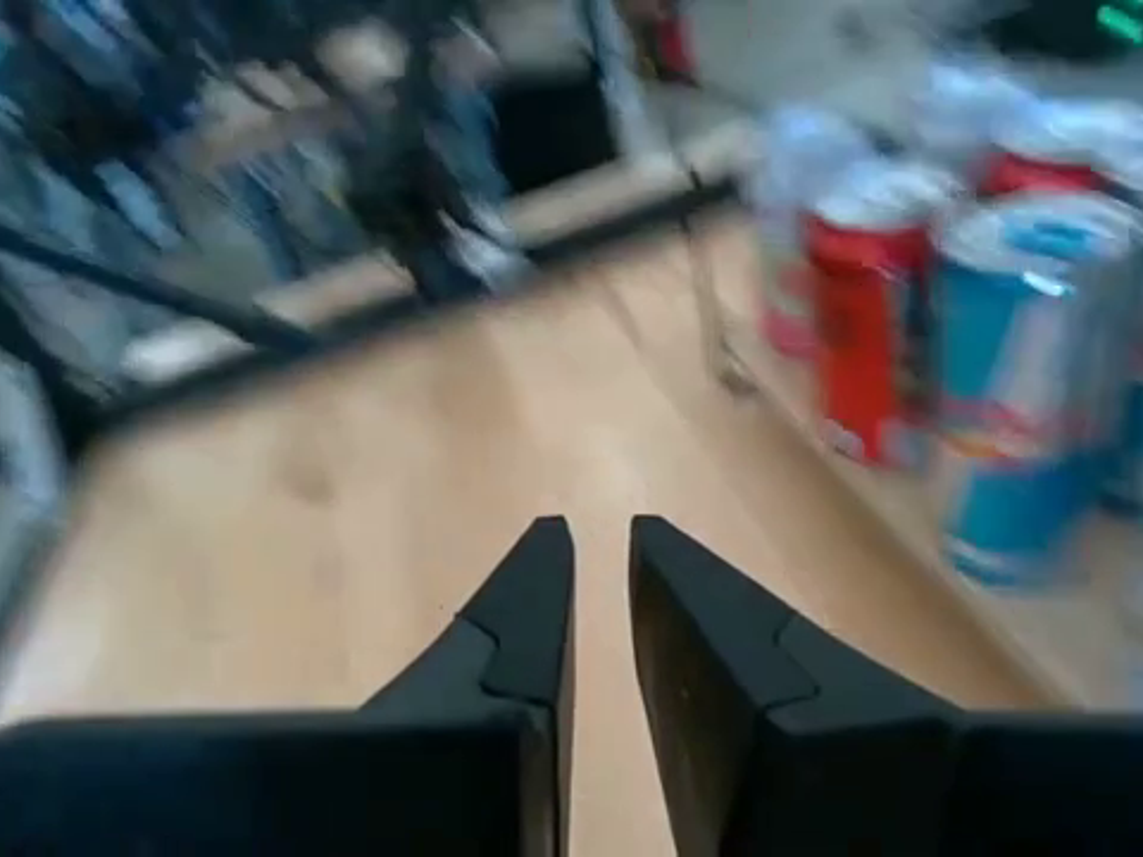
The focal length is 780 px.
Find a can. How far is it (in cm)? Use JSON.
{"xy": [1039, 251], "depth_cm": 22.2}
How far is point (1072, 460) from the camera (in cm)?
24.9
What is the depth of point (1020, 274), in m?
0.22
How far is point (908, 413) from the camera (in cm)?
32.4
